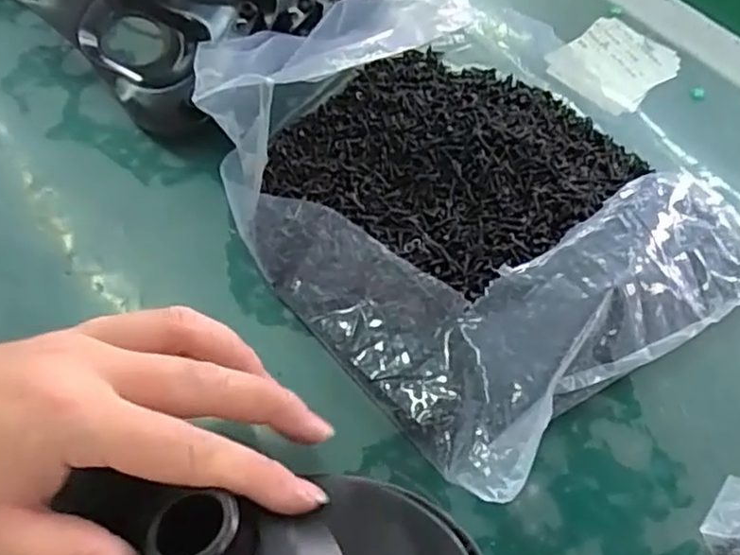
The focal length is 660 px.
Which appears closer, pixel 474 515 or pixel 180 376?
pixel 180 376

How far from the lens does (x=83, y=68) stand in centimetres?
43.5

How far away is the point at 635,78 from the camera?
1.395 ft

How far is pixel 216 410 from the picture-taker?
0.238 meters

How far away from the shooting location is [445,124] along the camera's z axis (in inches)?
15.02

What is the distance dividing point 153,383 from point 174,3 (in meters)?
0.295

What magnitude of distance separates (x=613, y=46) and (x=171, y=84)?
0.932 feet

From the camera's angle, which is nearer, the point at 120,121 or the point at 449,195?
the point at 449,195

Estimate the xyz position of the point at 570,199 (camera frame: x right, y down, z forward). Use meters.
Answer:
(0.105, -0.040, 0.339)

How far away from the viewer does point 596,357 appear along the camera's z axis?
0.981 ft

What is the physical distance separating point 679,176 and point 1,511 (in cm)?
32.6

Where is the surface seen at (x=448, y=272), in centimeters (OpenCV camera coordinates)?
(4.0, -0.2, 32.7)

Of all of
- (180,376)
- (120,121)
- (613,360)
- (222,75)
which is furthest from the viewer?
(120,121)

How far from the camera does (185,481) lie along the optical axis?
220mm

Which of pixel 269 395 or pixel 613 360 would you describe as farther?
pixel 613 360

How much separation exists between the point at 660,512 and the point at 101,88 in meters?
0.395

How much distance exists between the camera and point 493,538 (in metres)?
0.279

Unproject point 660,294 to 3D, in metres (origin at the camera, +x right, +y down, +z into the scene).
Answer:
(0.139, 0.008, 0.307)

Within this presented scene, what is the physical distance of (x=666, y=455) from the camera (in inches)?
11.67

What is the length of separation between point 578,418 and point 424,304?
9.1cm

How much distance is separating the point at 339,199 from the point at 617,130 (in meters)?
0.178

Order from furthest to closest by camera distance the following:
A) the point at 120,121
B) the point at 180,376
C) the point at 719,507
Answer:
1. the point at 120,121
2. the point at 719,507
3. the point at 180,376

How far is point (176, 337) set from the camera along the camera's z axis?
0.797 feet
